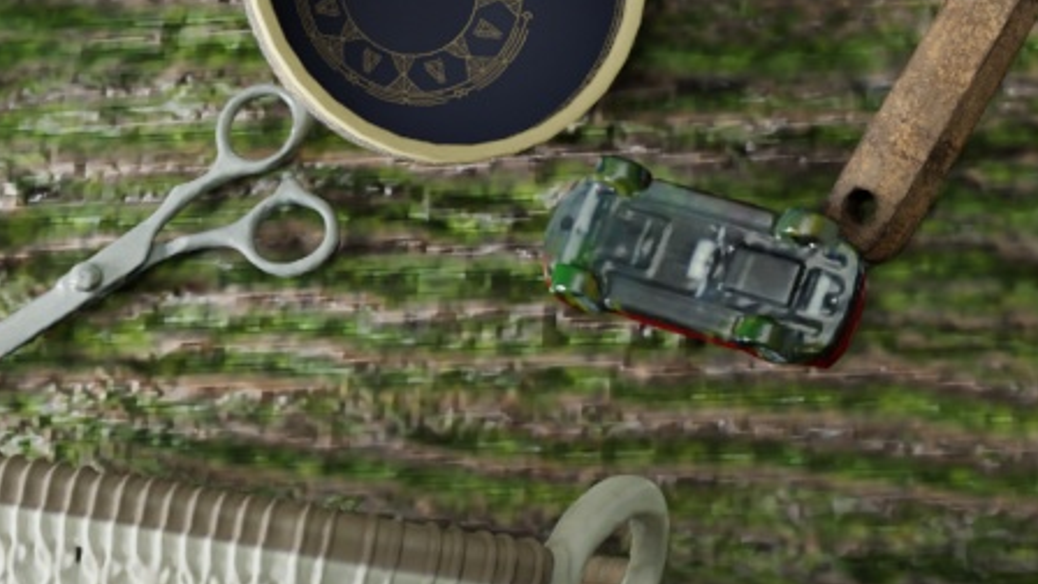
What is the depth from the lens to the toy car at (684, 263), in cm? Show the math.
Opposite edges: (549, 220), (863, 306)
Physical size across the line of sight: about 9.0 cm
Size in pixels = sqrt((863 - 549)^2 + (306 - 220)^2) = 326 px
Focal length: about 2130 px
Distance from the camera = focal length * physical size / size in pixels = 2130 * 9.0 / 326 = 58.8 cm
